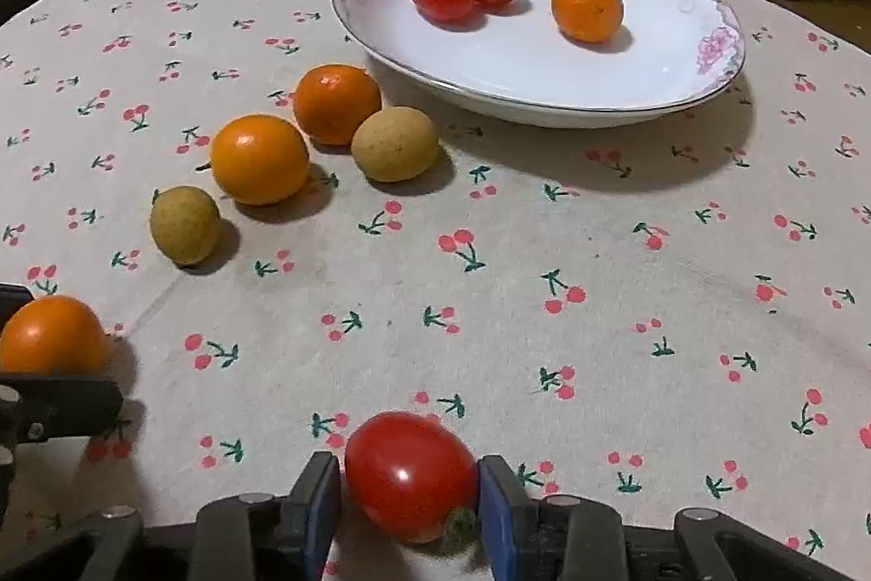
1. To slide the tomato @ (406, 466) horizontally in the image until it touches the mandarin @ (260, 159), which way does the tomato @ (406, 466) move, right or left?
Left
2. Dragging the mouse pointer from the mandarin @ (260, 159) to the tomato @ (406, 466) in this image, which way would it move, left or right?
Right
